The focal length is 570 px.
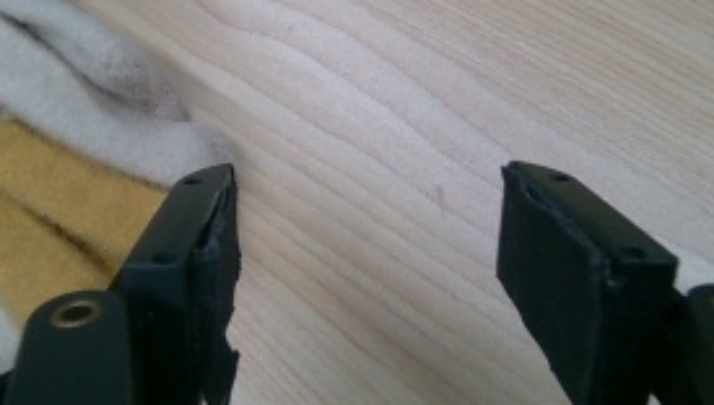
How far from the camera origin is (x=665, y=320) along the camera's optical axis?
73mm

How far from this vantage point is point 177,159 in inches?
5.96

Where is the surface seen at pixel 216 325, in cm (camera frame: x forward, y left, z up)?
(7.7, 1.9, -1.7)

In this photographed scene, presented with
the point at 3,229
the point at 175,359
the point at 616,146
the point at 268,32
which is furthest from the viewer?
the point at 268,32

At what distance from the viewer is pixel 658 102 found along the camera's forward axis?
17.0 centimetres

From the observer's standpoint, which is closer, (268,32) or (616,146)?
(616,146)

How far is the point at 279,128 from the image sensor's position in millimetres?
174

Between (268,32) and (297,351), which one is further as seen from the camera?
(268,32)

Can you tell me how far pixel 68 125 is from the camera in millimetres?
148

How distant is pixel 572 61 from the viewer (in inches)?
6.95

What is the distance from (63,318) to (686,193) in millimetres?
159

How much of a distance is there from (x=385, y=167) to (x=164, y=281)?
10.7 cm

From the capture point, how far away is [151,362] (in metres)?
0.070

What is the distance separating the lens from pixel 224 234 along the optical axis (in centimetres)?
8.6

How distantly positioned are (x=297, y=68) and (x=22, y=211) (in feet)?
0.299

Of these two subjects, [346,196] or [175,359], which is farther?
[346,196]

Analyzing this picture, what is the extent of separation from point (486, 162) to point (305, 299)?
0.065 meters

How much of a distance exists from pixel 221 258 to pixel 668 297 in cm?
5.8

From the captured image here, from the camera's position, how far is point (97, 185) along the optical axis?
0.145m

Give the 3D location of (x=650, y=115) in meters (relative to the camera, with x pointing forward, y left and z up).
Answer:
(0.169, -0.086, 0.026)

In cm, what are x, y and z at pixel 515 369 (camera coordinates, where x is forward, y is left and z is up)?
(14.8, -4.0, -4.2)

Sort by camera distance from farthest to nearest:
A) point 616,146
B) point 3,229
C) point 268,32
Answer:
point 268,32 > point 616,146 > point 3,229

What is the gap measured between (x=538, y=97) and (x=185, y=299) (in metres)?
0.136
